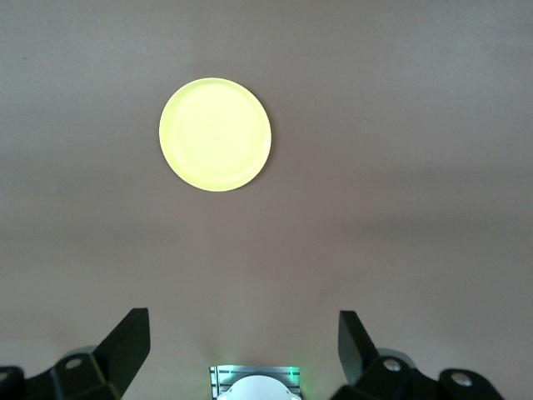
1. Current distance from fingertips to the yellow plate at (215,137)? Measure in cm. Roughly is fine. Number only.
42
